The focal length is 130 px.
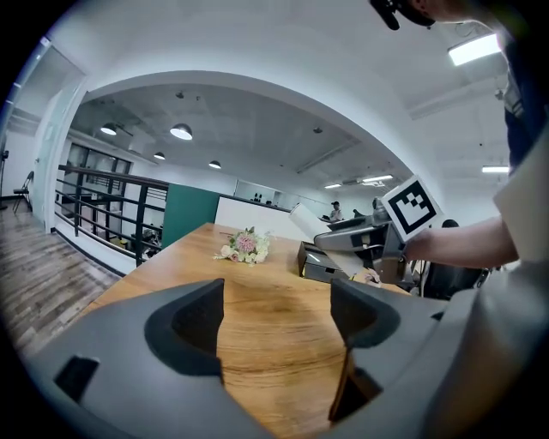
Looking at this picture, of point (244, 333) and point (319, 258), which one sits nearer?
point (244, 333)

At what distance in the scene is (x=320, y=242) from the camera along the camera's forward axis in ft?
0.662

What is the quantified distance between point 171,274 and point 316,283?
0.441m

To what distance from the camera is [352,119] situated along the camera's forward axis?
1117 mm

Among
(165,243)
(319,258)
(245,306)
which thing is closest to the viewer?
(245,306)

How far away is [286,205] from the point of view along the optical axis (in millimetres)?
5532

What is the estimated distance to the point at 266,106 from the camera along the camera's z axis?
8.223 ft

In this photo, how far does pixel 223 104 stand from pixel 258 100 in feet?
3.083

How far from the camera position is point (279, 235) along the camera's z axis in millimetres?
1017

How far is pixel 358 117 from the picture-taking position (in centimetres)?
114.1

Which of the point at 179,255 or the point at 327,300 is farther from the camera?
the point at 179,255

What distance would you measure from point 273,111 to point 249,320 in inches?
147.12

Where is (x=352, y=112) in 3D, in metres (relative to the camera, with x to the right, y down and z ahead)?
(0.874, -1.225, 1.117)

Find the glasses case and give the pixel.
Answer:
(322, 267)

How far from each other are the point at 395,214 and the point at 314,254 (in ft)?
1.491

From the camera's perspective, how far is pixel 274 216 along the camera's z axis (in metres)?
0.988

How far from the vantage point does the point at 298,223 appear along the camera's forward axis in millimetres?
233

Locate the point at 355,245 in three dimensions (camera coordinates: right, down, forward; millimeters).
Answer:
(119, 41, 174)
